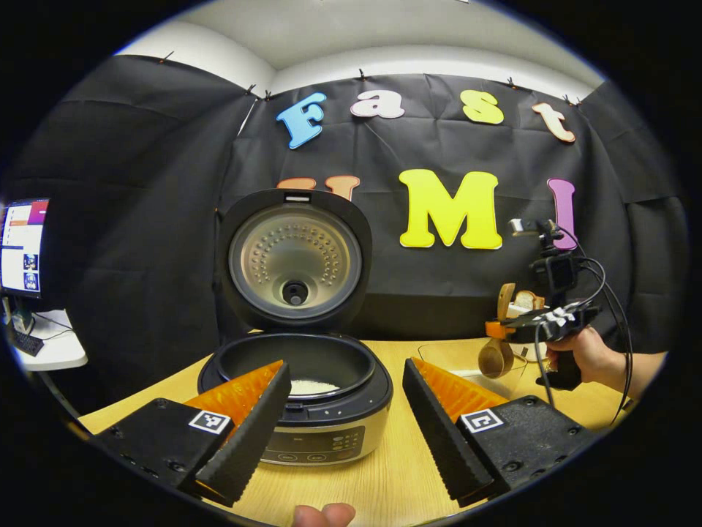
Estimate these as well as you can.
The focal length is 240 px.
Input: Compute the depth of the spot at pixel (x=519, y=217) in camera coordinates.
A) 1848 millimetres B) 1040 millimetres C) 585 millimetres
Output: C
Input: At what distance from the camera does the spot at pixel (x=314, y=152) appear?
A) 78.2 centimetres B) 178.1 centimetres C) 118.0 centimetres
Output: A
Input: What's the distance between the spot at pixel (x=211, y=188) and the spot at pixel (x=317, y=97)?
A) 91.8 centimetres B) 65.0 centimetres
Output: B
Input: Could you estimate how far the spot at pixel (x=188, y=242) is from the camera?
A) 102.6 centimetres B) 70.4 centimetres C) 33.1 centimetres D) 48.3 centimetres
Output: B
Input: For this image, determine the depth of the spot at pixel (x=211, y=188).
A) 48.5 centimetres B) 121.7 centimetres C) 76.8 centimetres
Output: C
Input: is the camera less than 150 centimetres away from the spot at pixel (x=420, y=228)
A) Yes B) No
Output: A
